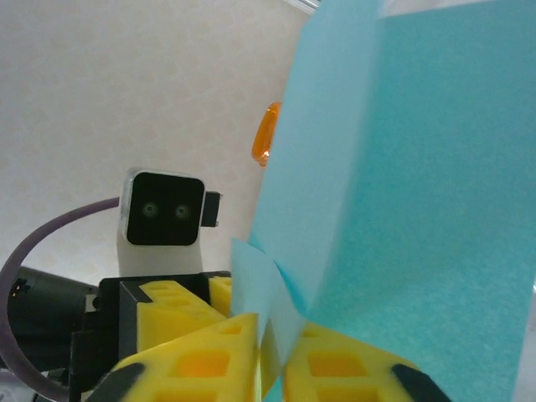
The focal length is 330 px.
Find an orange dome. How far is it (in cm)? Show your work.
Position in the image: (265, 134)
Endpoints: (258, 162), (273, 102)
Size in the image = √((273 − 258)² + (162 − 102)²) = 62 px
Real size ≈ 8.1 cm
Distance = focal length × real size ÷ size in the image = 330 × 8.1 ÷ 62 = 43.1 cm
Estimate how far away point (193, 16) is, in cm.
62.7
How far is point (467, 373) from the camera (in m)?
0.124
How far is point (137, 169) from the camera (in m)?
0.184
